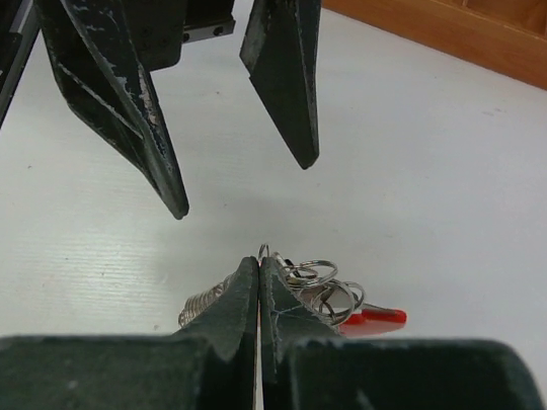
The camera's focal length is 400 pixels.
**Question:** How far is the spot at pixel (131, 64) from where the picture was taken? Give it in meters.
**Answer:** 0.137 meters

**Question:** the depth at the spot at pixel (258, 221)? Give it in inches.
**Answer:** 12.4 inches

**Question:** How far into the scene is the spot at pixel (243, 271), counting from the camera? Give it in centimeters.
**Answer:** 12.3 centimeters

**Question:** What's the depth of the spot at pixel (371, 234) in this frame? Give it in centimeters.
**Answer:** 32.2 centimeters

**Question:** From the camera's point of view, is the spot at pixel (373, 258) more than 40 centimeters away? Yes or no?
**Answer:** no

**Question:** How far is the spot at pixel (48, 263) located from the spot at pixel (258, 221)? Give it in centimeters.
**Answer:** 15.7 centimeters

